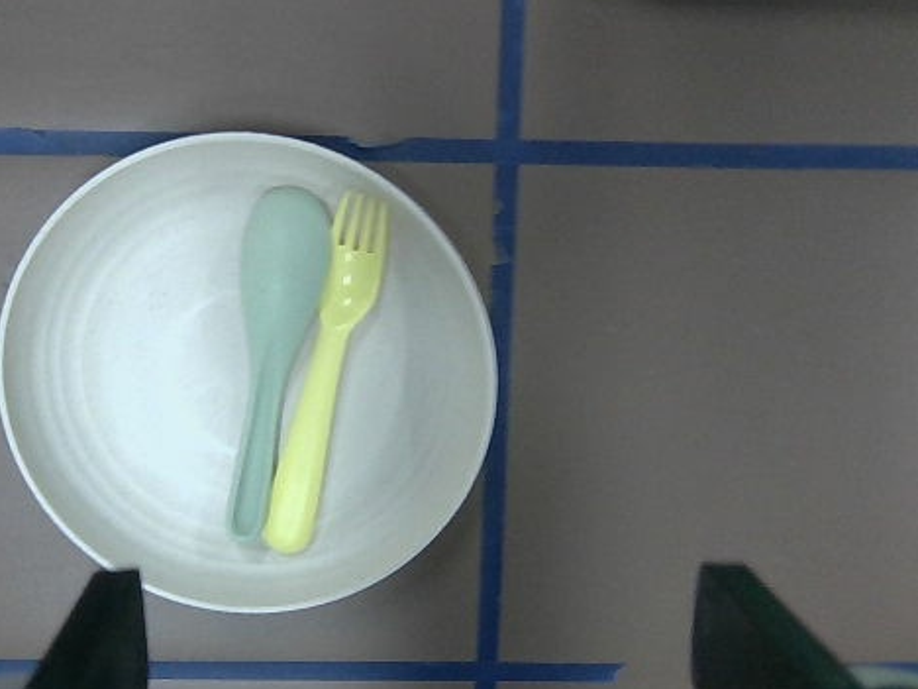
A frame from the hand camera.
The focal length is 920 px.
To keep the spoon at pixel column 285, row 254 in view, which half of the photo should you cover, the left or right? Format: JSON

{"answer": "right"}

Which side of the spoon at pixel column 285, row 254 do I put my fingers on to slide it closer to the gripper, left or right, in the camera view? Format: JSON

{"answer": "left"}

